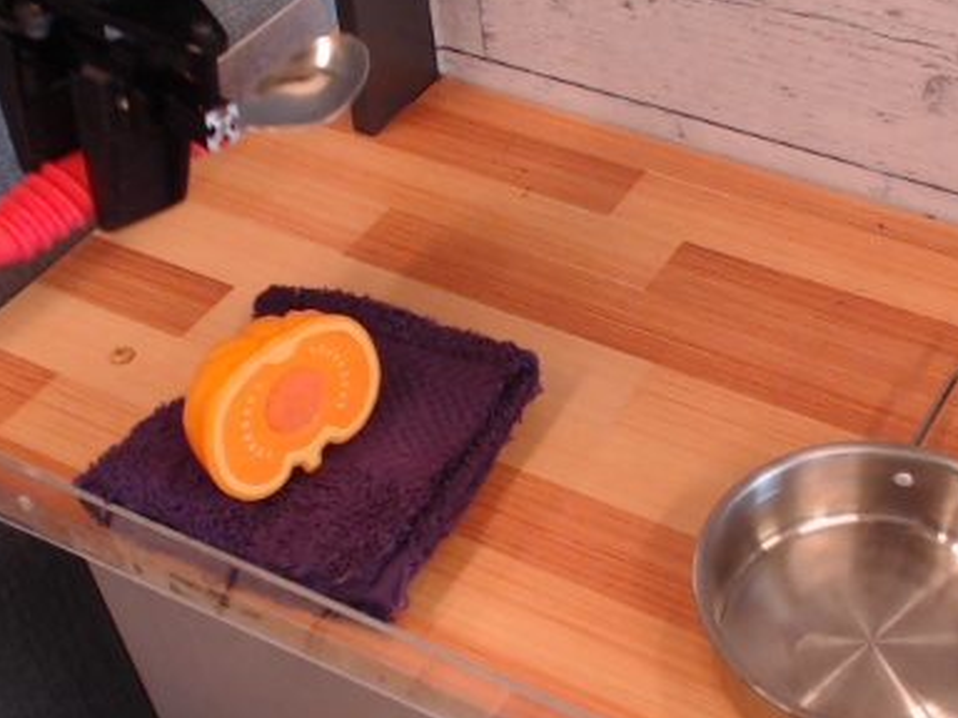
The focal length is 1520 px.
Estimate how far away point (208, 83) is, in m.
0.376
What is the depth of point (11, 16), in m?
0.399
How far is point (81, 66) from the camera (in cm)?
39.9
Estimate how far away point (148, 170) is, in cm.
41.1
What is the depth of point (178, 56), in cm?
39.0
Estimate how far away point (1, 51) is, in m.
0.402
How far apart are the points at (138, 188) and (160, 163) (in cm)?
0.9
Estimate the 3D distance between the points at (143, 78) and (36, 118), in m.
0.050
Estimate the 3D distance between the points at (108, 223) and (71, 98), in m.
0.040
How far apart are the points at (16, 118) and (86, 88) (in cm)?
4.2
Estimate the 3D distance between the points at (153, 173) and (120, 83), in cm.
3.8
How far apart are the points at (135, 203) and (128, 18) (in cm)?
5.8
